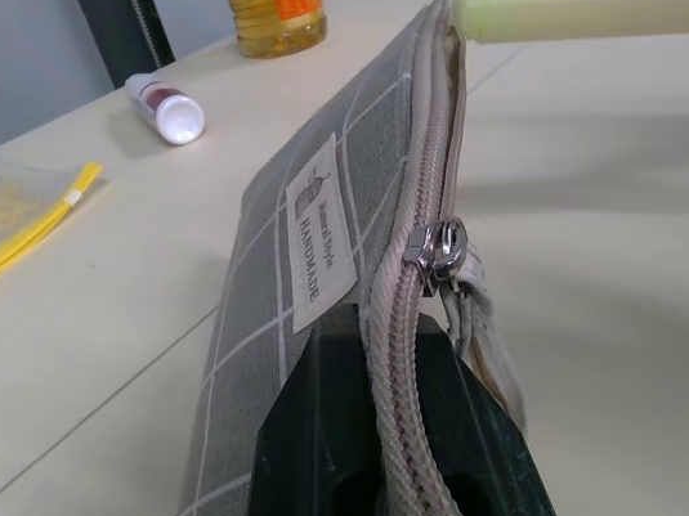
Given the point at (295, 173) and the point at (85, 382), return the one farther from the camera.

point at (85, 382)

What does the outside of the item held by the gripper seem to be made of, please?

It seems to be made of woven fabric.

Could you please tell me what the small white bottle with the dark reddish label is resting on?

It is lying on the pale tabletop.

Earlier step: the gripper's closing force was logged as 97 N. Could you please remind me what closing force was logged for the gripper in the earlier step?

The logged closing force was 97 N.

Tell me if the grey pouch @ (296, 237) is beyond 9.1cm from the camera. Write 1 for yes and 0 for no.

1

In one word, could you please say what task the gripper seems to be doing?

Grasping

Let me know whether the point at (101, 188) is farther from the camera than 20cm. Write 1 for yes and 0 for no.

1

